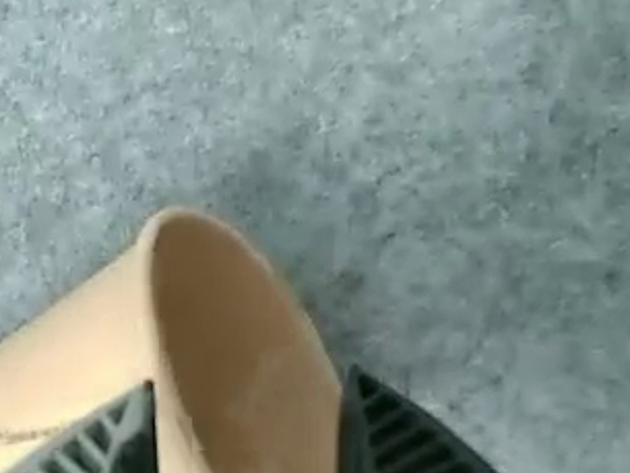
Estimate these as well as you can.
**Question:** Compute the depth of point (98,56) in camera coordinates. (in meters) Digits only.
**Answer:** 0.239

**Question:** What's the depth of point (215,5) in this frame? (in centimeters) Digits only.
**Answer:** 23.3

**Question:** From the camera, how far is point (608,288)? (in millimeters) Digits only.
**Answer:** 198

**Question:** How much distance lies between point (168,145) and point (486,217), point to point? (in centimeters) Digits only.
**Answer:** 7.9

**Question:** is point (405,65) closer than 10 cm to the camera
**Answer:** No

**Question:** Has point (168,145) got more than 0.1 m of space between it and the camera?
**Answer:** Yes

